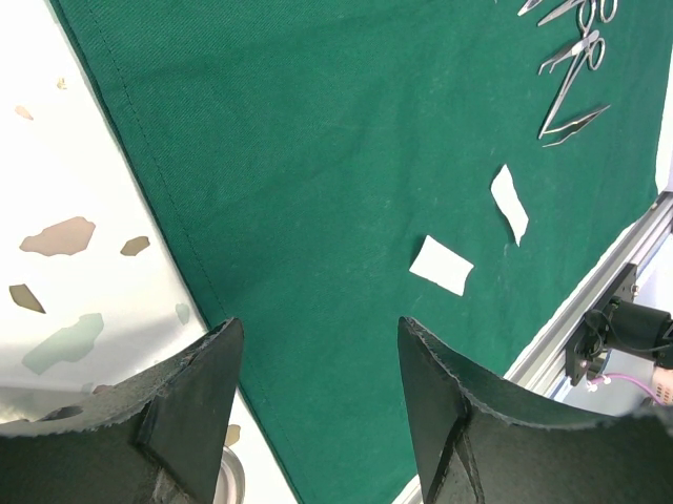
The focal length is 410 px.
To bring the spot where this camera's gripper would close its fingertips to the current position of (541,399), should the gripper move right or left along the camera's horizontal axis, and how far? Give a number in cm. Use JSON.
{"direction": "right", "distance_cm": 4.6}

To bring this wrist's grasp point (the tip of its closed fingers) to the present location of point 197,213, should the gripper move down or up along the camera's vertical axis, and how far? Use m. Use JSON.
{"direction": "up", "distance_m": 0.040}

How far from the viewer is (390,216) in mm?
228

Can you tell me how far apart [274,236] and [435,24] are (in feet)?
0.479

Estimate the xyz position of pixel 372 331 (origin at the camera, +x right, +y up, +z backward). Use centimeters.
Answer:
(1.7, -4.4, -23.9)

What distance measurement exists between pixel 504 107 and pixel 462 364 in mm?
235

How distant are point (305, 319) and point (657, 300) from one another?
779 mm

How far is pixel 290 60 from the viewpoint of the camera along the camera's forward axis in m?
0.168

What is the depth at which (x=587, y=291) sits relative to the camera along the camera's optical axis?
47.6 centimetres

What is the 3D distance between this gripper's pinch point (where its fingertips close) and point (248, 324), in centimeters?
5.0

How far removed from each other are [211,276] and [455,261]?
0.563 ft

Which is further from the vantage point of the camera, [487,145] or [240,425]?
[487,145]

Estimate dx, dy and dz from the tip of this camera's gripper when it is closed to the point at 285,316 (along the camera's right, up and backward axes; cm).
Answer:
(-1.9, -0.5, -4.8)

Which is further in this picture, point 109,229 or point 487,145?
point 487,145

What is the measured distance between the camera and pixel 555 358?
1.508 feet

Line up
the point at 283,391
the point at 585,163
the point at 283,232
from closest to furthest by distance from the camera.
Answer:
the point at 283,232 → the point at 283,391 → the point at 585,163

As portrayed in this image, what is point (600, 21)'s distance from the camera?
0.347 m

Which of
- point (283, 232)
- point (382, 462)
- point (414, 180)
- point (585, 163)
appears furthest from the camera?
point (585, 163)

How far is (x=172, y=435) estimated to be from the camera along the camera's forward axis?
84mm

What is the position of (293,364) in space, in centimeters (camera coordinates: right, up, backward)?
(-2.5, -5.5, -20.6)

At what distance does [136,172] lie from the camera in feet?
0.463

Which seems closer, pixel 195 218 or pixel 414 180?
pixel 195 218

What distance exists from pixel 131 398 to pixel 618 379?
30.47 inches

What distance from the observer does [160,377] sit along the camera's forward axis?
0.300ft

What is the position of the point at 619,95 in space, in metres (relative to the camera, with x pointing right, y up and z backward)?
(0.278, 0.162, -0.408)

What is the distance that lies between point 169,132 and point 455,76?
17.0cm

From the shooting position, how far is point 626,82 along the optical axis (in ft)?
1.358
